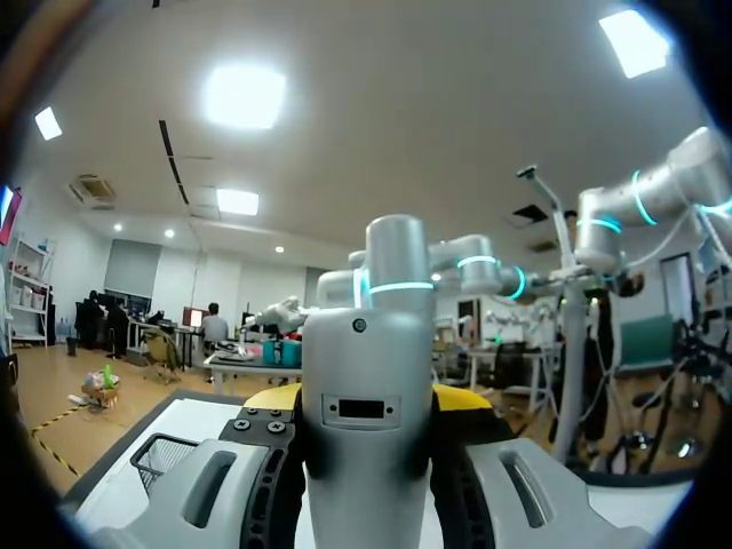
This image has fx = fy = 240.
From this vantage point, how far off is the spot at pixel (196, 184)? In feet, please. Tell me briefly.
7.5 feet from the camera.
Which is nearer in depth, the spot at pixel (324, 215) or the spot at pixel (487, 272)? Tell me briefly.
The nearer one is the spot at pixel (487, 272).
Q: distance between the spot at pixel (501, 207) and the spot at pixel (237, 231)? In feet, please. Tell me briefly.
Around 13.3 feet.
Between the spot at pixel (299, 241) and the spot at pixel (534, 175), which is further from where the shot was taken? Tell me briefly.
the spot at pixel (299, 241)
